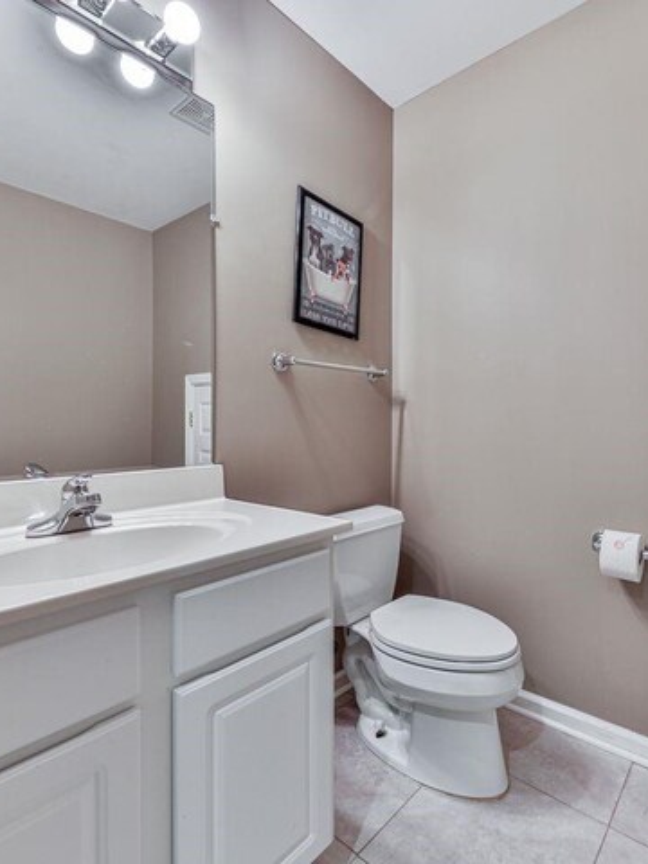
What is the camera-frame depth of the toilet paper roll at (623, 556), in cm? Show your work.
Edge pixels: (620, 530), (620, 580)
True size parallel to the image plane ~ 14.4 cm
Apparent size = 580 - 530 = 50 px
Focal length ~ 490 px
Distance = focal length * true size / apparent size = 490 * 14.4 / 50 = 141.1 cm
